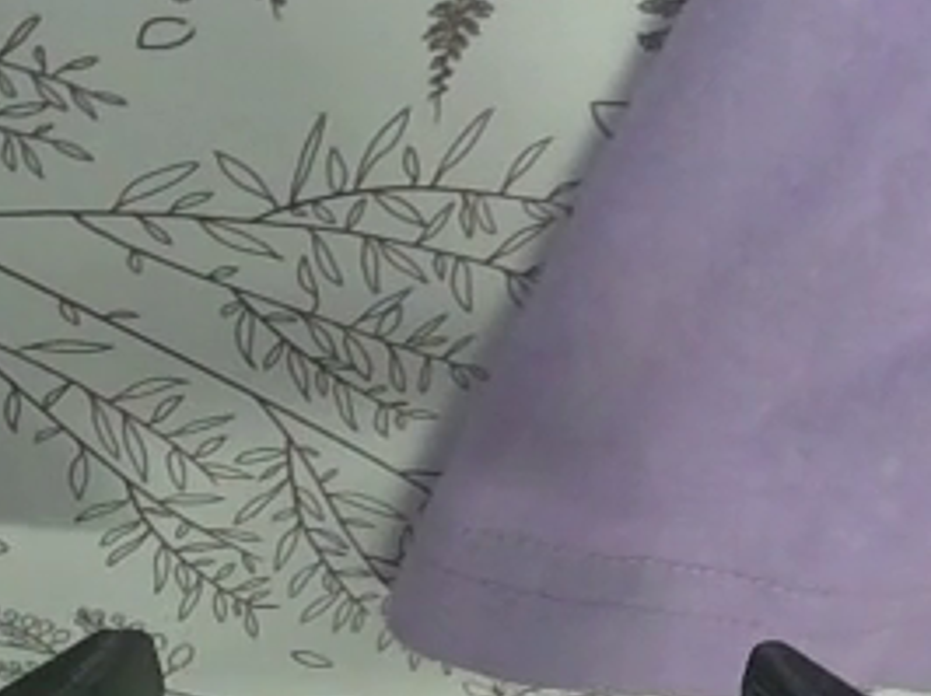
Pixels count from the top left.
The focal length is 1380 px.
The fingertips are 27 millimetres off the table.
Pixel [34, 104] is 0 millimetres above the table.
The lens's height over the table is 123 millimetres.
